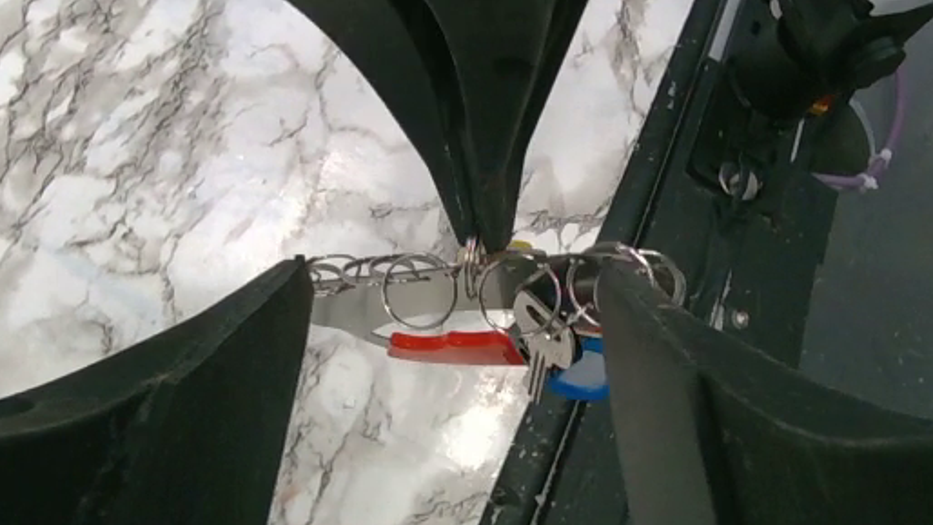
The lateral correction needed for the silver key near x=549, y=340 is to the right.
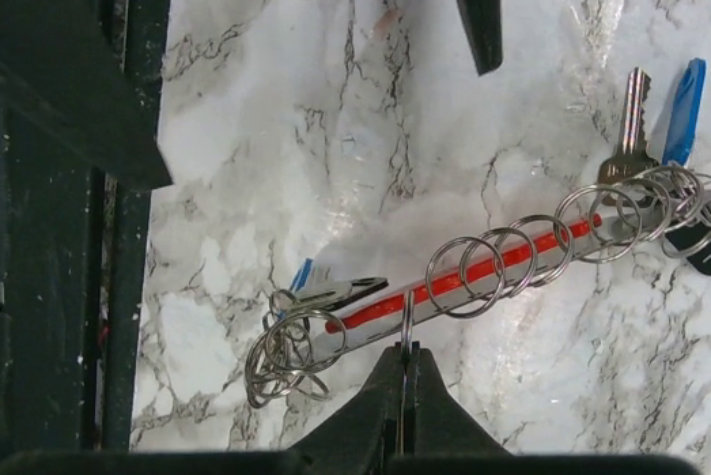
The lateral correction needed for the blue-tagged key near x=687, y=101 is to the right.
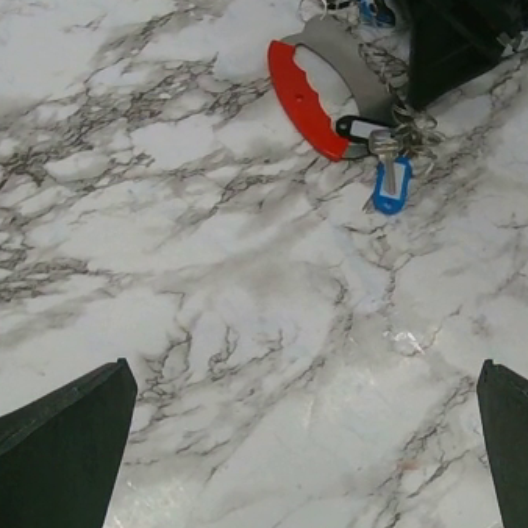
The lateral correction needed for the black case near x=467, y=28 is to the right.
